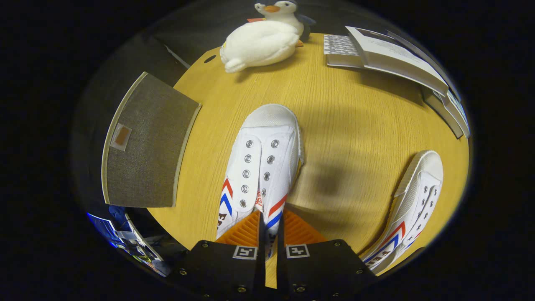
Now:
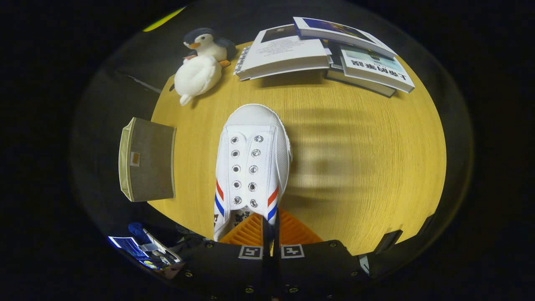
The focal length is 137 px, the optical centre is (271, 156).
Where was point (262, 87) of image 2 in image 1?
[361, 84]
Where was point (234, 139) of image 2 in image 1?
moved
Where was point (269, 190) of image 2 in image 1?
moved
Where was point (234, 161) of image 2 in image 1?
moved
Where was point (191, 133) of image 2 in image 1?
[227, 116]
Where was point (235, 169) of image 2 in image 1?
moved
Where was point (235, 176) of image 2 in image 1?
moved
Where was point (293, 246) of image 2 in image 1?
on the gripper
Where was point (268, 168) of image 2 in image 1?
moved
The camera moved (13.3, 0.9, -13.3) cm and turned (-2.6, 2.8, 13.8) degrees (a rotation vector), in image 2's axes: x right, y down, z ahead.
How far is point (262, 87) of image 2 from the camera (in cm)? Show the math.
In image 1: (361, 84)
Lens distortion: too large to triangulate
Depth by eye ≈ 30.3 cm
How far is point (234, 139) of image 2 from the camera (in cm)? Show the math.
In image 1: it moved, so can't triangulate
Depth by eye ≈ 13.4 cm
